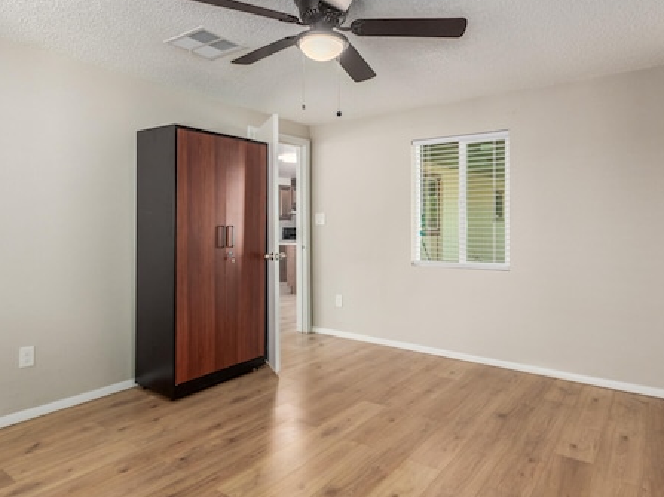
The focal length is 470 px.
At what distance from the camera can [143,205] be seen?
133 inches

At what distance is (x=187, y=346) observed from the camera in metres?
3.26

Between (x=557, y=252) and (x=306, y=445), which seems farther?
(x=557, y=252)

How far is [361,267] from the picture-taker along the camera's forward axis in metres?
4.84

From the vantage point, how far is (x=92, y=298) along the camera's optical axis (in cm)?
322

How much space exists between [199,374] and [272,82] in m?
2.25

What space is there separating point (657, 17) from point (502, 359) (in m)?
2.67

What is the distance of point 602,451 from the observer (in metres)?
2.59

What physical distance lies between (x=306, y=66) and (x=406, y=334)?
265 cm

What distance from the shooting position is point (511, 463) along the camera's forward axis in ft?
8.07

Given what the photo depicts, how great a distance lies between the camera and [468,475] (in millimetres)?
2342

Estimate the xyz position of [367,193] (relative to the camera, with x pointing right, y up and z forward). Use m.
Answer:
(0.36, 0.57, 4.74)

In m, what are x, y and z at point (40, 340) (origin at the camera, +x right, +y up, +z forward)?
(-1.85, -0.58, 2.95)

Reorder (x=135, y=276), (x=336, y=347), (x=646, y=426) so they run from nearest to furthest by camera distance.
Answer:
(x=646, y=426), (x=135, y=276), (x=336, y=347)

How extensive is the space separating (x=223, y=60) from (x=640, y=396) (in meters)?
3.71

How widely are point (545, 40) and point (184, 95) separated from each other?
8.77ft

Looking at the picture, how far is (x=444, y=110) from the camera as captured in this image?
422 cm

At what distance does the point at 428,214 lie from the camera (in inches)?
176

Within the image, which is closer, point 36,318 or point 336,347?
point 36,318

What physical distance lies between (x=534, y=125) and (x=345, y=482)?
9.94 ft

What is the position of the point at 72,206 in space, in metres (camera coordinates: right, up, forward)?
(-1.75, 0.28, 3.08)

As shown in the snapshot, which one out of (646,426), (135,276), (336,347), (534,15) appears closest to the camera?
(534,15)

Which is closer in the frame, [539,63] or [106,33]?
[106,33]
